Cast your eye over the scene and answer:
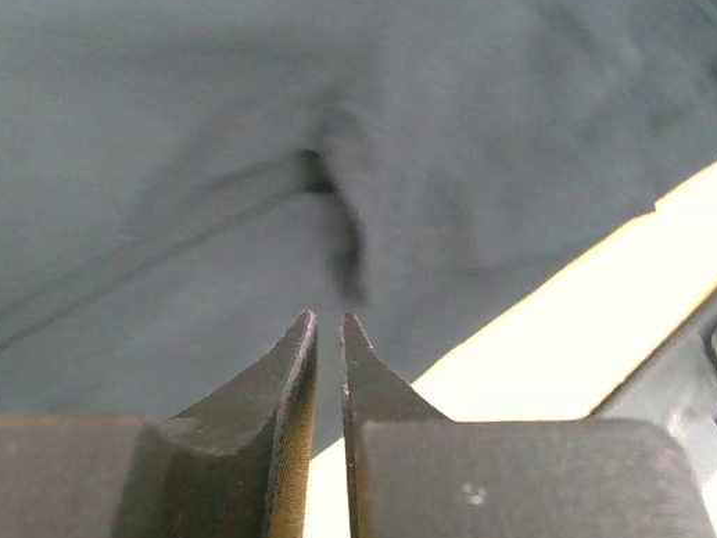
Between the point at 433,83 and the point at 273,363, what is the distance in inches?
6.57

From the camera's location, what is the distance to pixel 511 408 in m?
0.30

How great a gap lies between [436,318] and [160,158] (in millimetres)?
142

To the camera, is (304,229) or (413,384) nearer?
(304,229)

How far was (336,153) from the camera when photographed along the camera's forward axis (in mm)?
223

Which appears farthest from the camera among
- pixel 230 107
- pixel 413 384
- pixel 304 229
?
pixel 413 384

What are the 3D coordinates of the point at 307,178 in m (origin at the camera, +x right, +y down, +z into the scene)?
(-0.021, -0.037, 0.220)

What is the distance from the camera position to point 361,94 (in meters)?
0.22

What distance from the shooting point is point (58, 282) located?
0.20m

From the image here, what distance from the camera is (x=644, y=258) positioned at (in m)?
0.31

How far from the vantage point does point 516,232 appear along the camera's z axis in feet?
0.87

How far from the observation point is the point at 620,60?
0.878ft

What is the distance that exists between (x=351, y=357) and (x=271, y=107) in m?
0.13

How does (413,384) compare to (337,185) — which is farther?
(413,384)

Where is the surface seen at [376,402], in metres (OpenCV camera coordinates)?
(0.003, 0.021, 0.085)

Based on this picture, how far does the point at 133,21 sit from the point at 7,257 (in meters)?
0.09

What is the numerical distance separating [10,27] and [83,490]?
0.19 meters

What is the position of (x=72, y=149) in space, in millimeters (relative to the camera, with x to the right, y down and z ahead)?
(-100, -42, 186)

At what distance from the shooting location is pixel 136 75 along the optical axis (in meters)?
0.19

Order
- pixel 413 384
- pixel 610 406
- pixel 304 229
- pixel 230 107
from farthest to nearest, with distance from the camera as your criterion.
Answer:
pixel 610 406 > pixel 413 384 > pixel 304 229 > pixel 230 107

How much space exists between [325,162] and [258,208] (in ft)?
0.11

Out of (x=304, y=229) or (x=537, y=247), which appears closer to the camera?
(x=304, y=229)

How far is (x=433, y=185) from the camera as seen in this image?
243 millimetres
